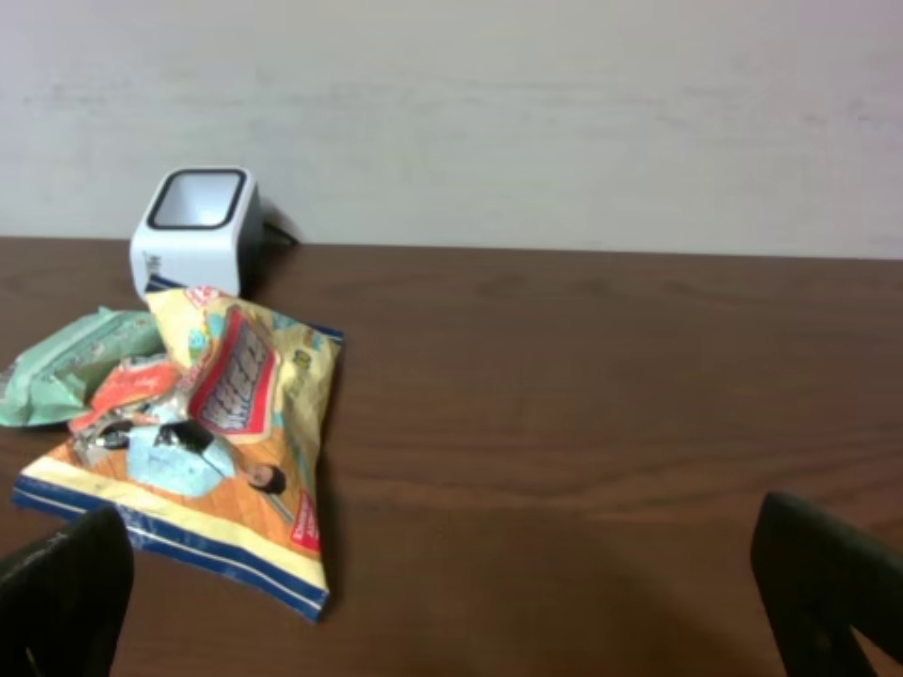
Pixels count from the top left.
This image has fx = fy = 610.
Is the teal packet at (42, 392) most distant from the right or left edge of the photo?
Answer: Right
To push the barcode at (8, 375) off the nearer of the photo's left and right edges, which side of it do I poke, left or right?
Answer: Right
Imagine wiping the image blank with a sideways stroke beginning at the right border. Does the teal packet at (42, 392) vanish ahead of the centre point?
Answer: No
